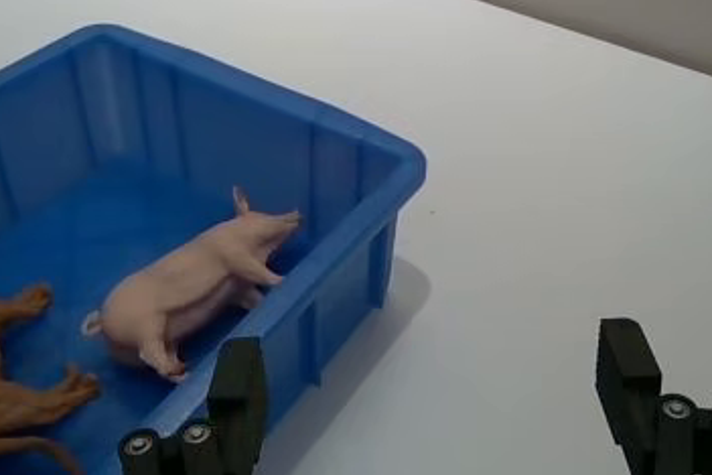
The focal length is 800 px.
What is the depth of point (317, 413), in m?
0.297
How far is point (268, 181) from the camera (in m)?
0.355
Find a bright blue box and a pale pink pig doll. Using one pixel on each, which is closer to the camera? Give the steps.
Bright blue box: pixel (76, 165), depth ≈ 37.4 cm
Pale pink pig doll: pixel (183, 289), depth ≈ 30.1 cm
Comparison: 30.1 < 37.4
Closer: pale pink pig doll
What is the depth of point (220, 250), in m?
0.317
